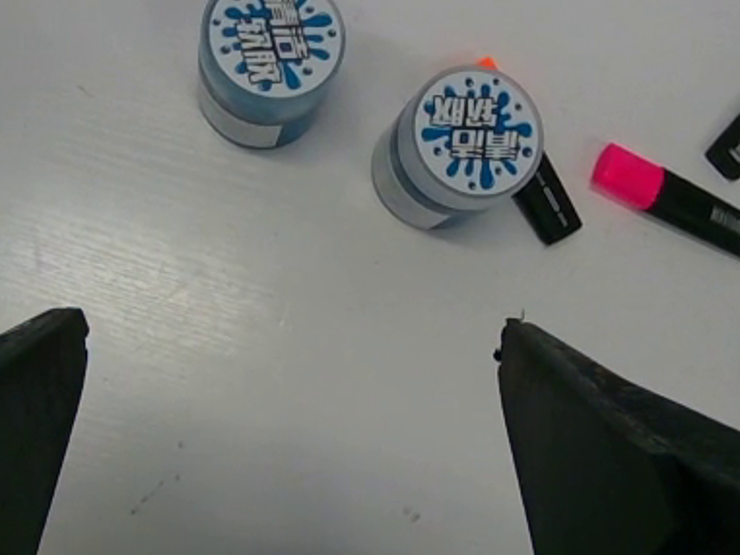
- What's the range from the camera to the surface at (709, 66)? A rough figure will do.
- 46 centimetres
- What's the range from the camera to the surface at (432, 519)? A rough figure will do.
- 39 centimetres
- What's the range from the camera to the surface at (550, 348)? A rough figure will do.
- 12 centimetres
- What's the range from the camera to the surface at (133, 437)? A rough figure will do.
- 36 centimetres
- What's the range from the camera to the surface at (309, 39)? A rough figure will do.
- 33 centimetres
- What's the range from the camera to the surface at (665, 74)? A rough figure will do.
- 45 centimetres
